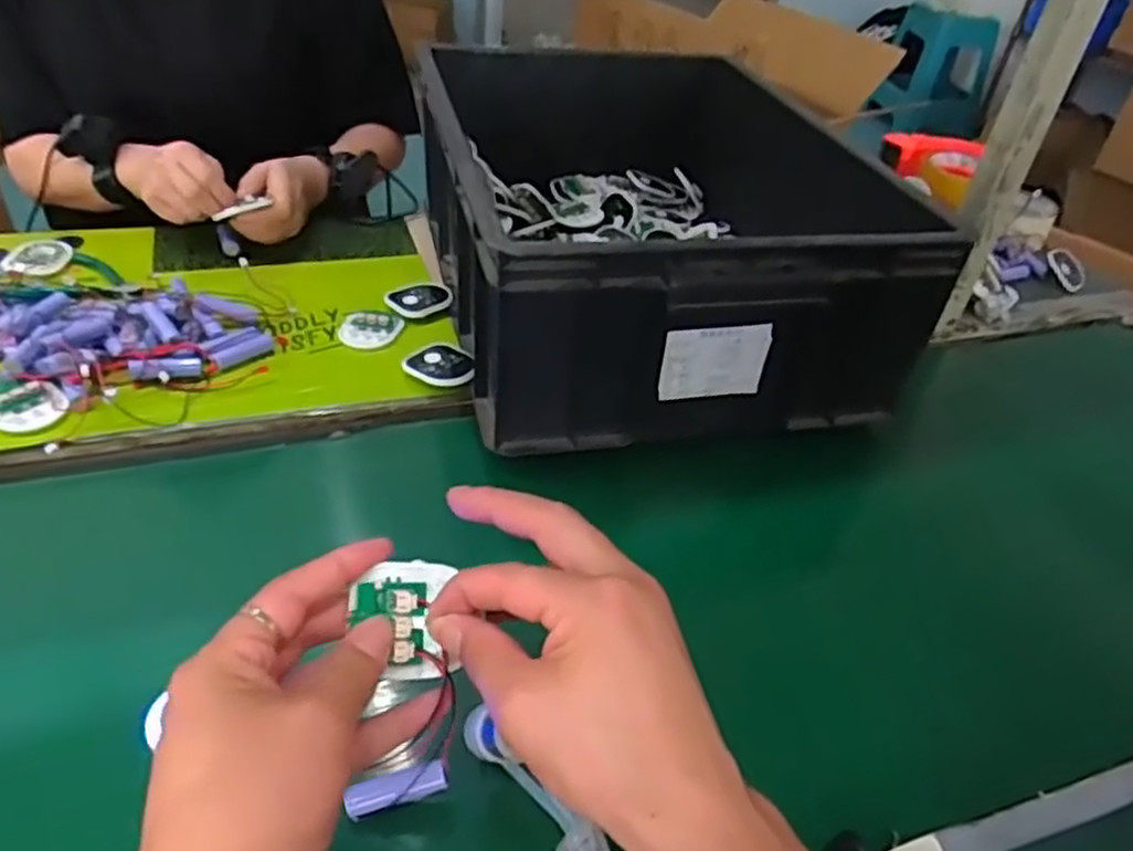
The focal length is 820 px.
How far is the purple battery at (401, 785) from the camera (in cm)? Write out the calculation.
Edges: (343, 804), (447, 773)
True size ≈ 5.1 cm
Apparent size = √((447 − 343)² + (804 − 773)²) = 109 px
Distance from the camera = focal length × true size / apparent size = 820 × 5.1 / 109 = 38.4 cm
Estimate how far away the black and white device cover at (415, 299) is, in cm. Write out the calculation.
Edges: (389, 307), (453, 295)
True size ≈ 5.9 cm
Apparent size = √((453 − 389)² + (307 − 295)²) = 65 px
Distance from the camera = focal length × true size / apparent size = 820 × 5.9 / 65 = 74.4 cm
